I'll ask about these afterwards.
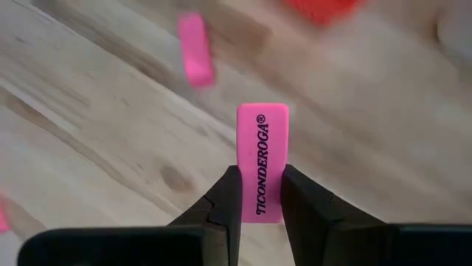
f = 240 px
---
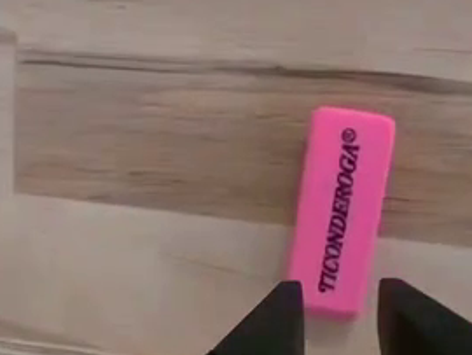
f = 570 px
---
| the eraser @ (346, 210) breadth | 0.02 m. |
